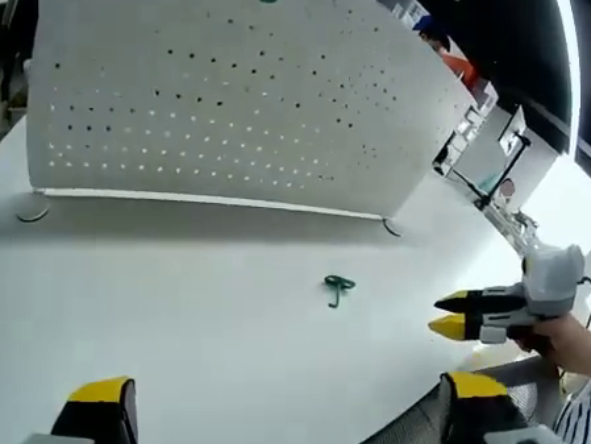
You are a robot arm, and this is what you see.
depth of the white pegboard mounting plate at <220, 90>
Use cm. Just the number.
29.9
What's the spatial distance between the round white table at <167, 353> and the point at <354, 283> in cm? Just the number.
26.0
Estimate how far from the lens the point at <191, 353> is. Use cm. Just the number.
22.2
Which one's further back, the point at <470, 232> or the round white table at <167, 353>?
point at <470, 232>
Which one is more distant from the lens: the point at <499, 177> or the point at <378, 268>?
point at <499, 177>
